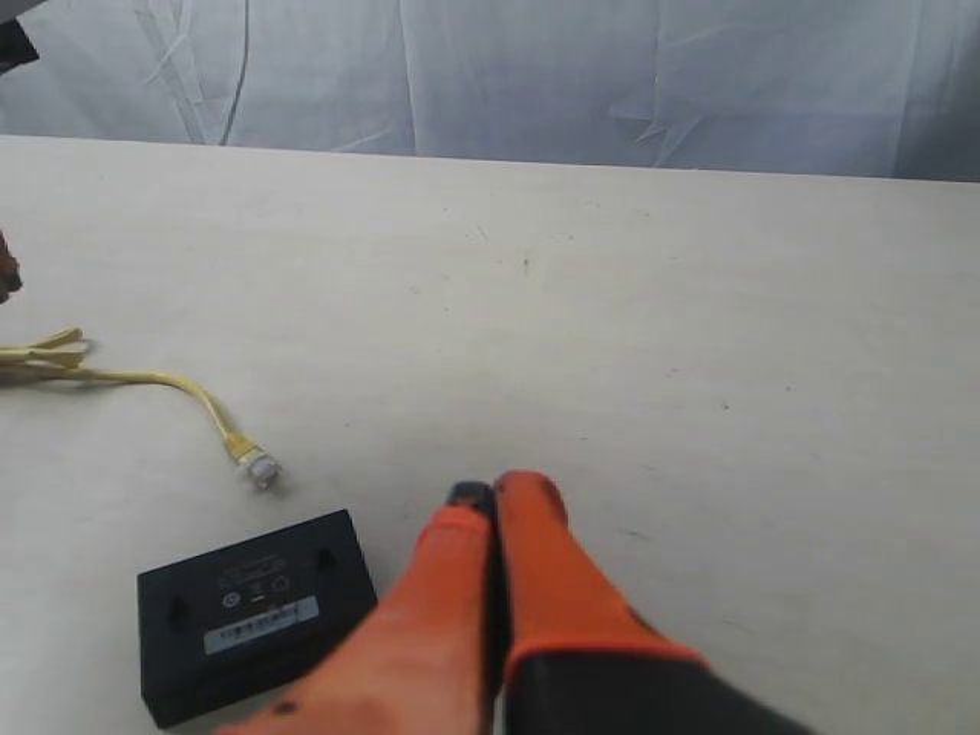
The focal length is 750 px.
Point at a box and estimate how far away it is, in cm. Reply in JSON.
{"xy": [253, 614], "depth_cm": 28.1}
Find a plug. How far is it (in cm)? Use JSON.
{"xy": [262, 467], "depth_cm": 36.7}
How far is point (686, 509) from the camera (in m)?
0.344
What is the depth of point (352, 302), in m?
0.500
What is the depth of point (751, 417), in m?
0.393
